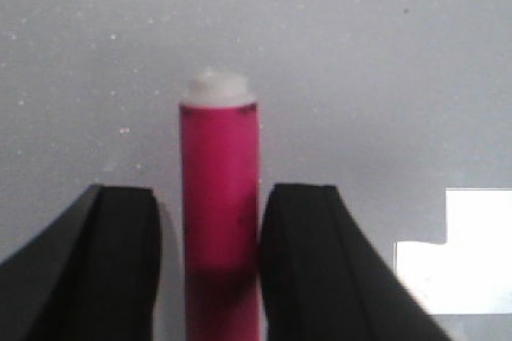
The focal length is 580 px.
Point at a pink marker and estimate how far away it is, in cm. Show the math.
Pixel: (218, 107)
Opposite edges: (184, 239), (257, 238)
Size in the image = √((257 - 184)² + (239 - 238)²) = 73 px
Real size ≈ 1.5 cm
Distance = focal length × real size / size in the image = 580 × 1.5 / 73 = 11.9 cm
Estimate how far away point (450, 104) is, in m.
0.13
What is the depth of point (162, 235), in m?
0.13
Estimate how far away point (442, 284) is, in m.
0.13
